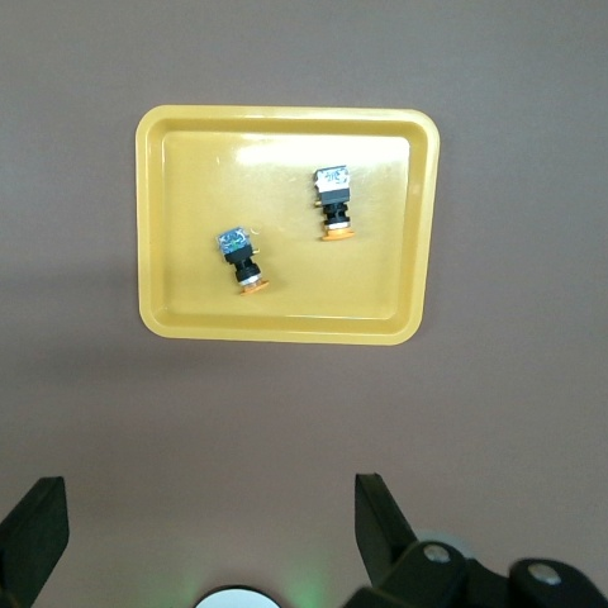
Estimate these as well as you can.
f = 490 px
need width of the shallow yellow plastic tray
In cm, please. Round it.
33
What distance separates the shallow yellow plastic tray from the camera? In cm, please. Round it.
57
